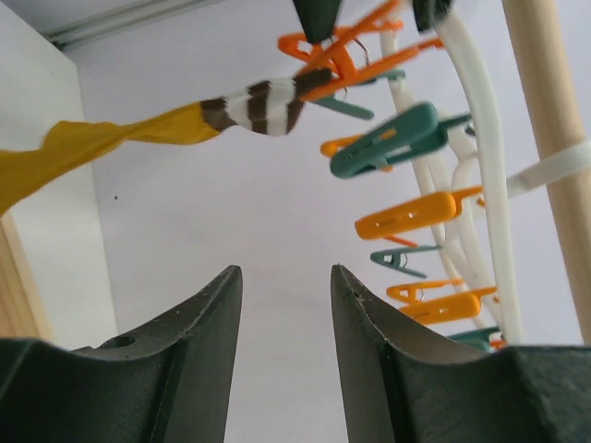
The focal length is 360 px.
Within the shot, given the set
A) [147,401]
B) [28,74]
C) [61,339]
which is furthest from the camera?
[28,74]

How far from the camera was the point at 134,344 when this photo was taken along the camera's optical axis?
0.072 meters

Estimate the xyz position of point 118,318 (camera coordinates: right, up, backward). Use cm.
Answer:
(-30.4, -16.2, -61.7)

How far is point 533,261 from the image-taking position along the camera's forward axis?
1.845 ft

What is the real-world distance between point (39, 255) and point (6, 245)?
99 mm

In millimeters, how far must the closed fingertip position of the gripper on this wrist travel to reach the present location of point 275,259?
460

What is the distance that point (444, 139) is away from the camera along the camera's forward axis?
165mm

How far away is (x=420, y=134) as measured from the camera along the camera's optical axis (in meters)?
0.157

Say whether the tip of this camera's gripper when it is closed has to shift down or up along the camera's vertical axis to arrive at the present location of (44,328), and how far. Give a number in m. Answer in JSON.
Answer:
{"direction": "down", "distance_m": 0.097}

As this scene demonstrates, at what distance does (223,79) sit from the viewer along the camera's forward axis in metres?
0.667

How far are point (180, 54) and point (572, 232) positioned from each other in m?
0.685

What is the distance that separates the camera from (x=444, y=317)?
24.2 cm

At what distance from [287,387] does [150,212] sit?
0.380 metres

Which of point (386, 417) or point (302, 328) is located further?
point (302, 328)

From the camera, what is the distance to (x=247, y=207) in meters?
0.626

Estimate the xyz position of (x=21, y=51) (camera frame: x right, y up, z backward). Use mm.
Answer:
(-429, 271, -560)

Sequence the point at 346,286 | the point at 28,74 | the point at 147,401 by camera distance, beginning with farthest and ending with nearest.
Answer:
the point at 28,74, the point at 346,286, the point at 147,401

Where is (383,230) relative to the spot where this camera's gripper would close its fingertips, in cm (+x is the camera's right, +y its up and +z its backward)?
(5.3, 1.7, -5.4)

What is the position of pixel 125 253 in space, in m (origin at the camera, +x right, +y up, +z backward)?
(-0.302, -0.051, -0.637)

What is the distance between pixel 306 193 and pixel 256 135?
13.9 centimetres

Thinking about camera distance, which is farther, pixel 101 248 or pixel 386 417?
pixel 101 248

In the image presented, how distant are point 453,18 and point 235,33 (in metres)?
0.619

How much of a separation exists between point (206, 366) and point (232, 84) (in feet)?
2.140

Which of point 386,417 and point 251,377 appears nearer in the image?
point 386,417

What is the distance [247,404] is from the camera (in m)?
0.578

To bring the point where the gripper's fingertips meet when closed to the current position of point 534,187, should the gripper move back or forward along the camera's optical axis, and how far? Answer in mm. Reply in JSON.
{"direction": "forward", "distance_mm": 100}

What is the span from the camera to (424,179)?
295 mm
